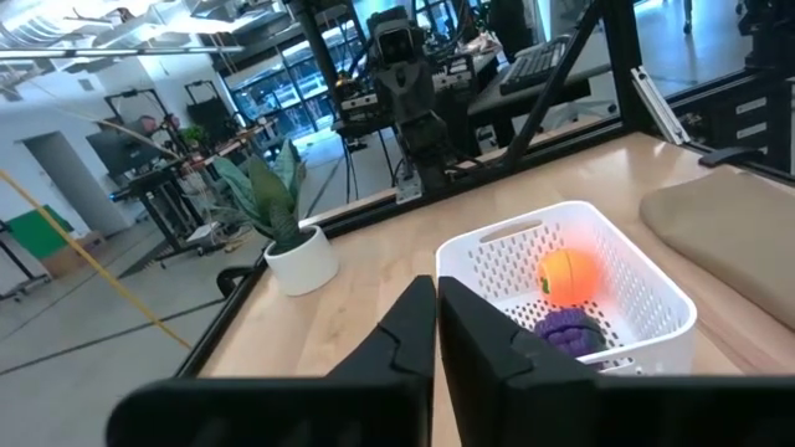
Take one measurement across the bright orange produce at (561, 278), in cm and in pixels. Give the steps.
Real size ≈ 5.5 cm
Edges: (537, 278), (600, 278)
Size in pixels = 600 − 537 = 63 px
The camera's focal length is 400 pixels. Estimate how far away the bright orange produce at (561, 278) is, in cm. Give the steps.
Distance = focal length × real size ÷ size in pixels = 400 × 5.5 ÷ 63 = 34.9 cm
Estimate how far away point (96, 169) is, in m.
4.73
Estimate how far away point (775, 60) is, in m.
0.65
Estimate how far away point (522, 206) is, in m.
0.60
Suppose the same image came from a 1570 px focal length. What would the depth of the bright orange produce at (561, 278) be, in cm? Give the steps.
Distance = focal length × real size ÷ size in pixels = 1570 × 5.5 ÷ 63 = 137.1 cm
